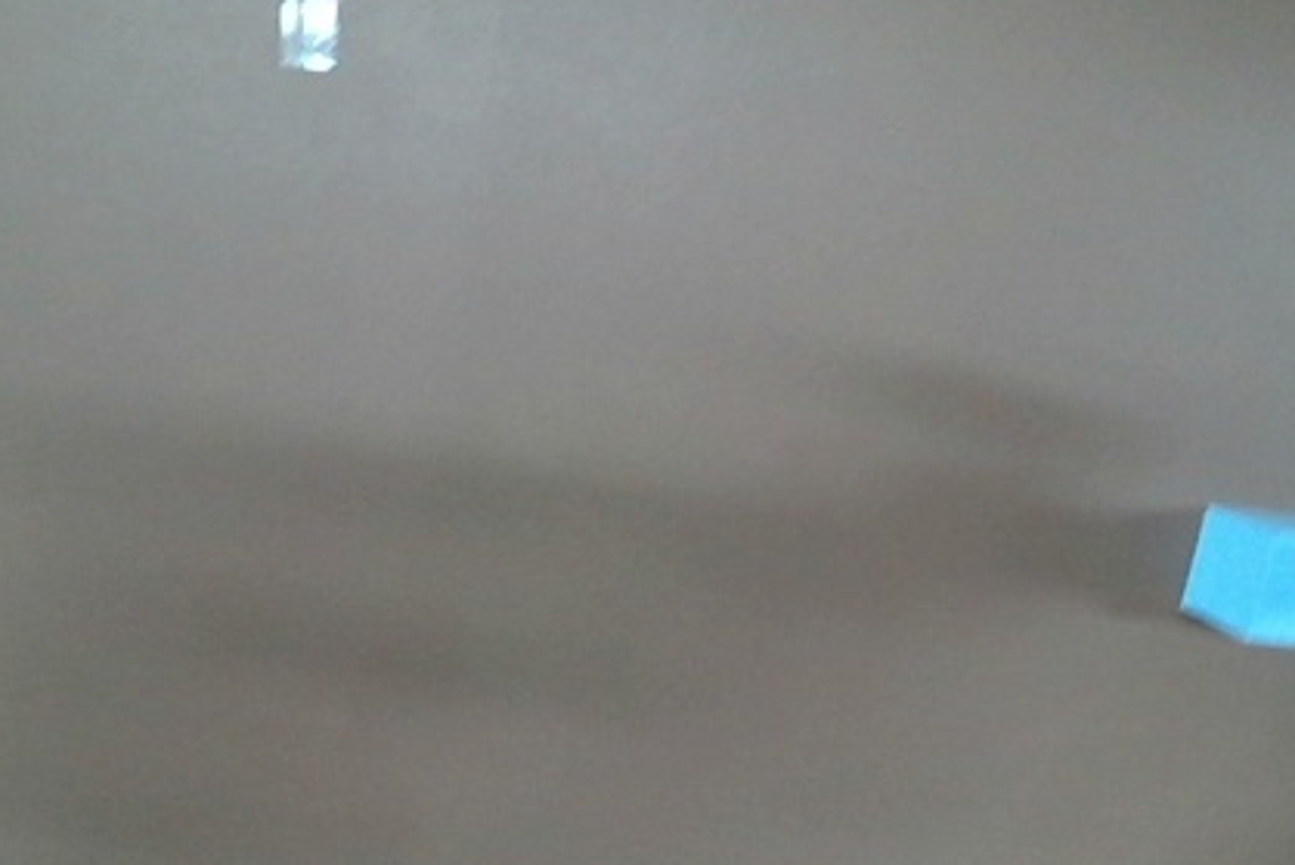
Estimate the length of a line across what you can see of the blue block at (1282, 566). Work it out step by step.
True size ≈ 7.0 cm
Edge pixels: (1263, 643), (1294, 520)
Size in the image = √((1294 − 1263)² + (643 − 520)²) = 127 px
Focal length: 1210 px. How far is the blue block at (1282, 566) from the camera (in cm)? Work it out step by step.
Depth = focal length × true size / size in the image = 1210 × 7.0 / 127 = 66.7 cm
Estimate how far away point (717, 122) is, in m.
0.59
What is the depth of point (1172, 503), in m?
0.67
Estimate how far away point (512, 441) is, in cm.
62.1
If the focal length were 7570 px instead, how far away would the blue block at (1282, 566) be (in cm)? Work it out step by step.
Depth = focal length × true size / size in the image = 7570 × 7.0 / 127 = 417.2 cm
